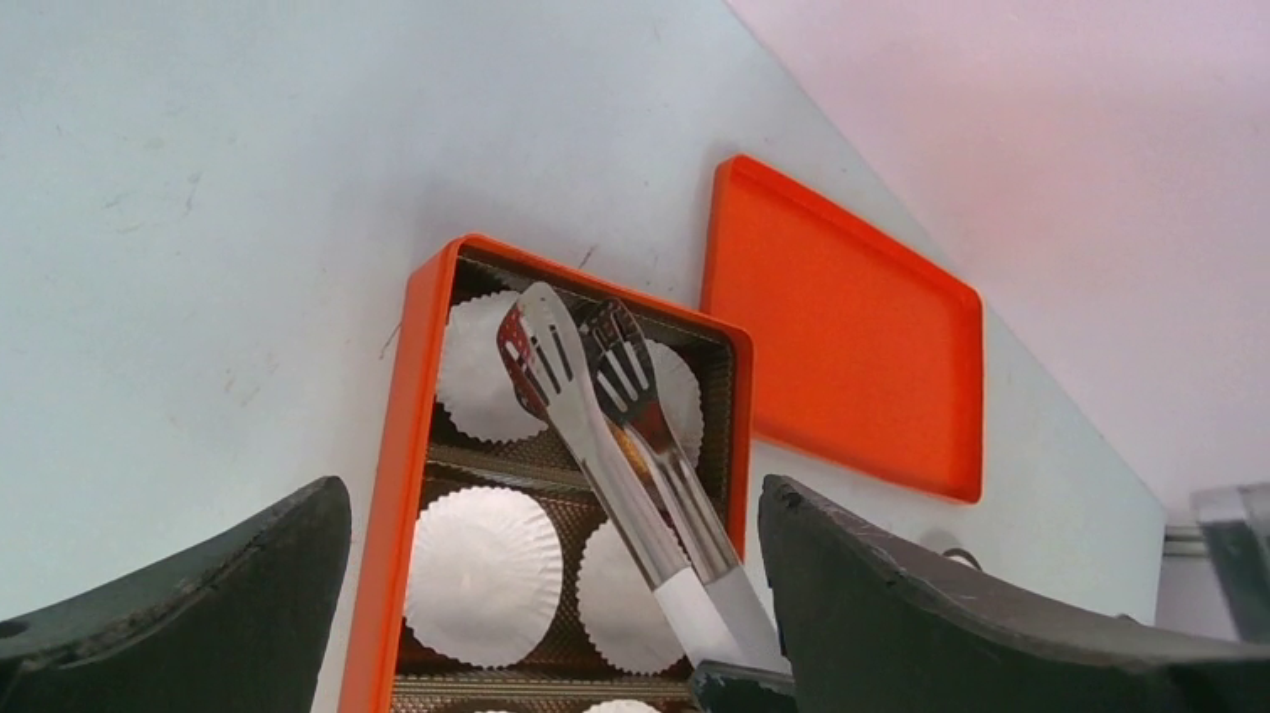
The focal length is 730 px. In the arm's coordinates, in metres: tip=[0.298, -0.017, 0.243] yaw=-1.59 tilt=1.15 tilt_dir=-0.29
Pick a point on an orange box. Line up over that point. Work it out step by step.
Orange box: at (500, 264)
Where the gripper would land: (304, 525)
Offset right in the picture ≈ 0.079 m
Offset up in the picture ≈ 0.133 m
Picture right, in the arm's axes = (cos(yaw), sin(yaw)) = (cos(-1.59), sin(-1.59)) = (-0.019, -1.000)
Picture up, in the arm's axes = (-sin(yaw), cos(yaw)) = (1.000, -0.019)
Move = offset right × picture right + offset up × picture up = 0.079 × (-0.019, -1.000) + 0.133 × (1.000, -0.019) = (0.131, -0.082) m
Target = tip + move = (0.298, -0.017) + (0.131, -0.082) = (0.429, -0.099) m
Length of the move = √(0.131² + (-0.082)²) = 0.155 m
Already lined up (within 0.02 m)? 0.155 ≥ 0.02, so no
